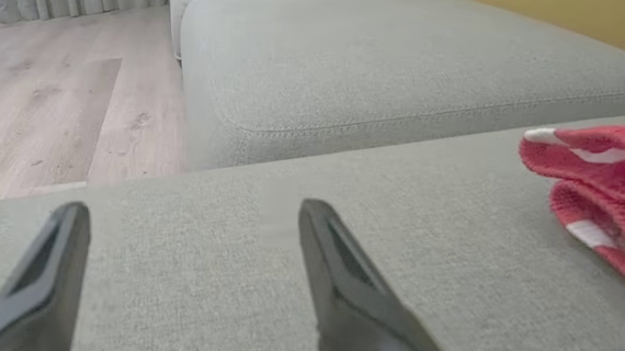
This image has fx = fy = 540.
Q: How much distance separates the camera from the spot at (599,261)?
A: 279 millimeters.
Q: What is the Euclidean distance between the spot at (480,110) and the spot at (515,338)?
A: Somewhere around 422 millimeters.
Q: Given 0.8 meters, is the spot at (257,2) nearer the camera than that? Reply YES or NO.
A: NO.
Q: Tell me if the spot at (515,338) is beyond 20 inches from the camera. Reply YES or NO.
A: NO.
